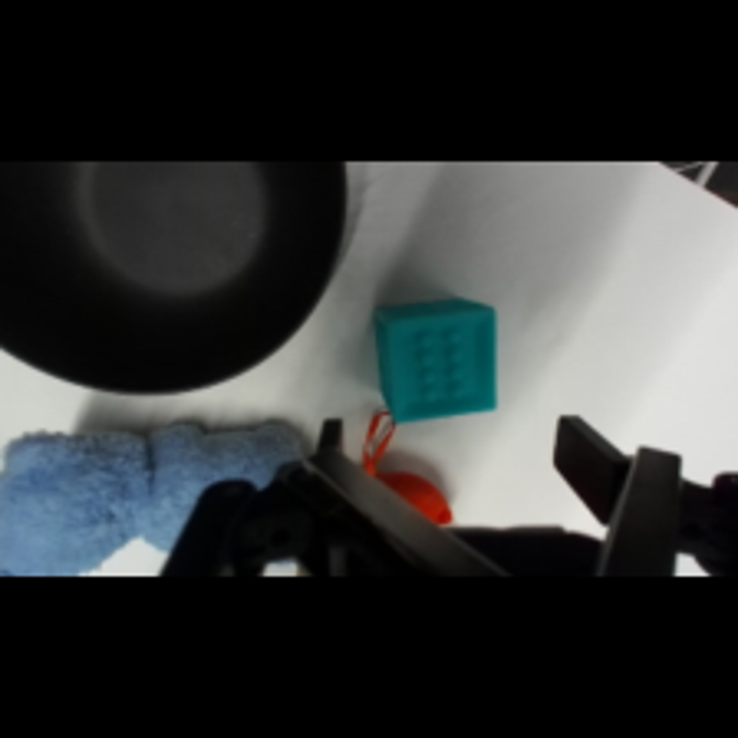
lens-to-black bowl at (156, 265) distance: 21.7 centimeters
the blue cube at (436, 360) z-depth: 19.6 centimeters
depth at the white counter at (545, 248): 24.1 centimeters
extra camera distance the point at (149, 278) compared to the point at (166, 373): 3.2 centimeters
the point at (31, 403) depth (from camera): 22.8 centimeters
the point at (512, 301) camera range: 24.6 centimeters
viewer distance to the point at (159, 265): 21.7 centimeters
